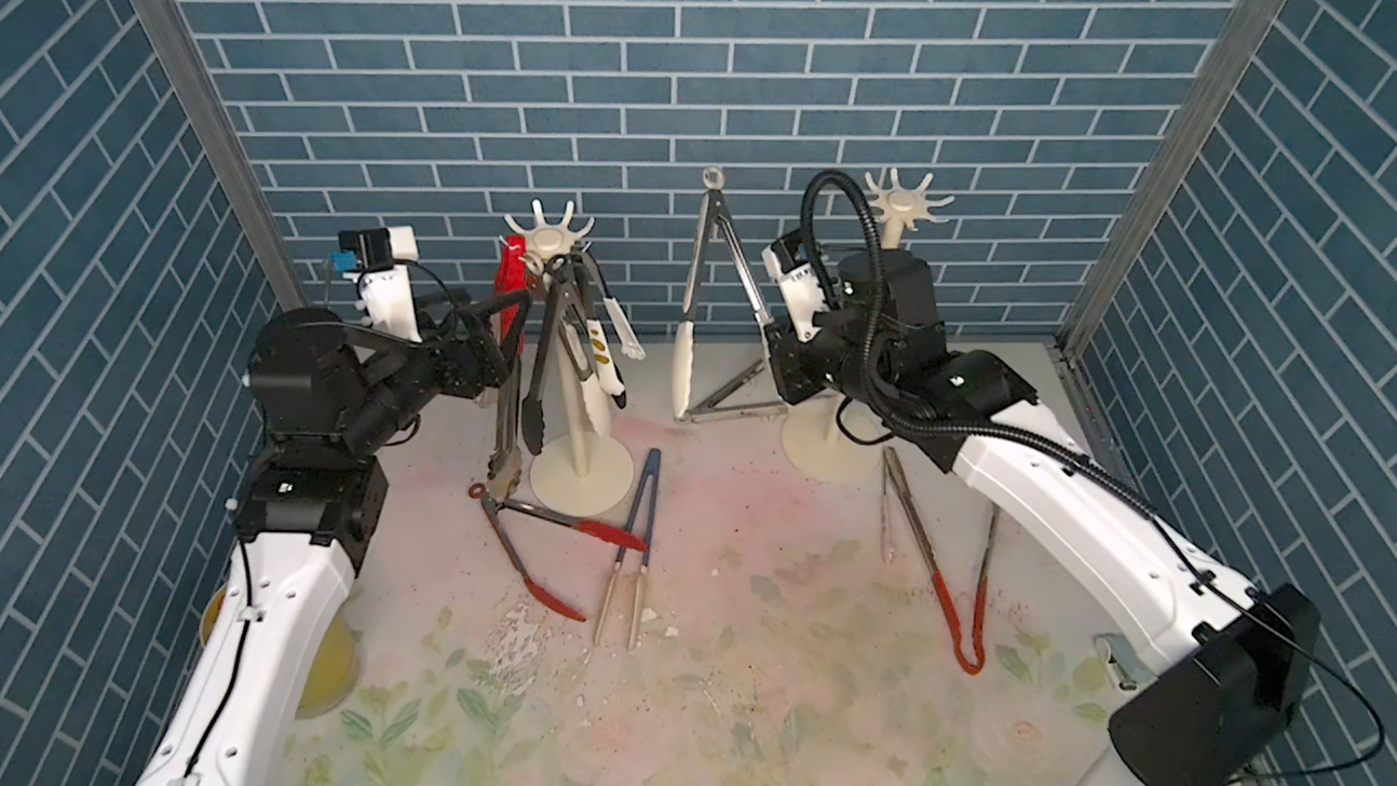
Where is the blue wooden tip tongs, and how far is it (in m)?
(653, 456), 1.084 m
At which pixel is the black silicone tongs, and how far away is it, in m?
(570, 282), 0.758 m
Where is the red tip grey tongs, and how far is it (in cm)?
(612, 534), 100.4 cm
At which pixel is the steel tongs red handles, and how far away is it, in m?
(974, 663), 0.905 m
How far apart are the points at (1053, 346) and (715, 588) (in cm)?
70.5
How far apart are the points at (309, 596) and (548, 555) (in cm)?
51.7
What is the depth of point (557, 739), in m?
0.857
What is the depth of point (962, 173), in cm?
105.3
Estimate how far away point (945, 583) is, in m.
0.963
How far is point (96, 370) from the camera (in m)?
0.797
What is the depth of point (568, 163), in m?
1.029
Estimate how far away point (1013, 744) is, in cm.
86.0
